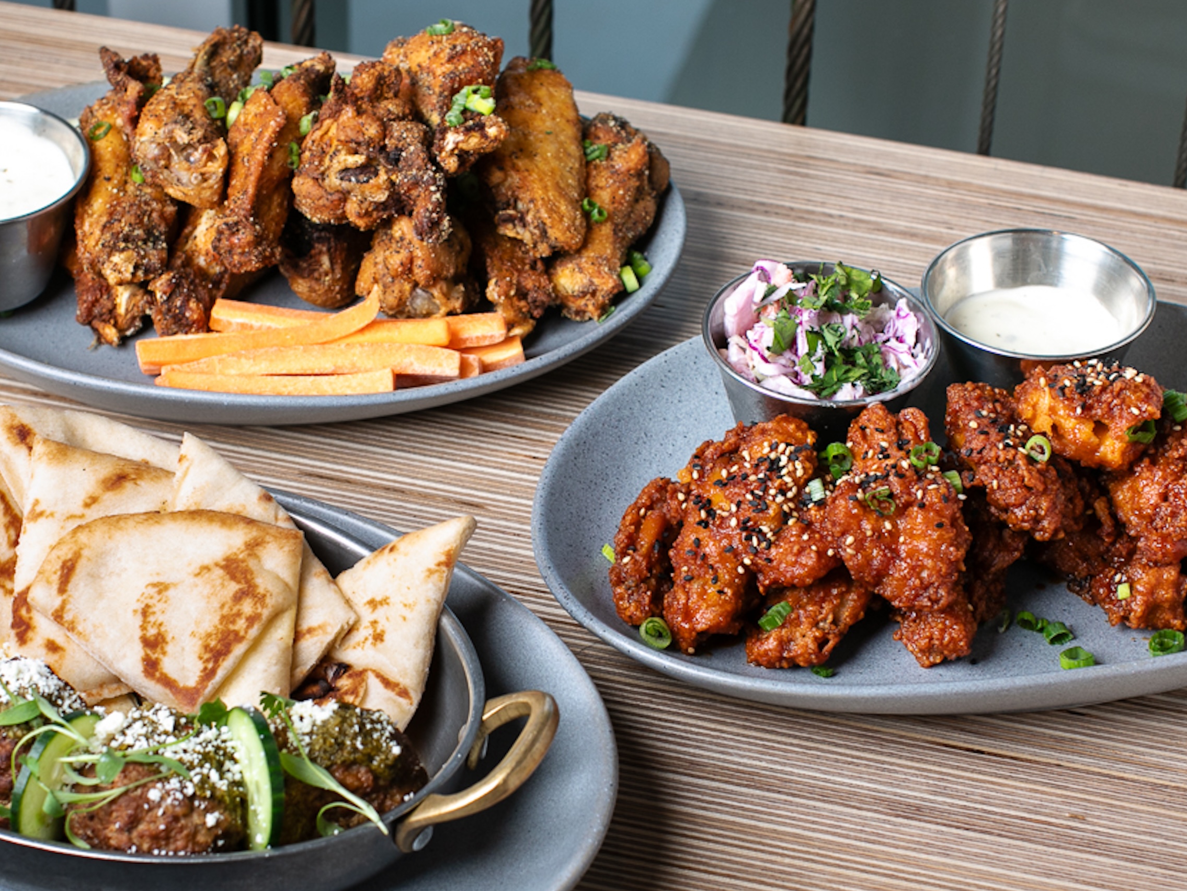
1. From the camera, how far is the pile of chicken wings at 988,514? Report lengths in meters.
Around 0.752 meters.
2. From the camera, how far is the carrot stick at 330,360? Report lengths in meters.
Around 0.881 meters.
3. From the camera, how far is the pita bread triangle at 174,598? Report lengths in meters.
Around 0.694 meters.
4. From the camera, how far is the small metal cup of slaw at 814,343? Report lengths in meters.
Around 0.811 meters.
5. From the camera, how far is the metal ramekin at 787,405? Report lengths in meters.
Around 0.800 meters.
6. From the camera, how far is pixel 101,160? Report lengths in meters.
Around 0.924 meters.
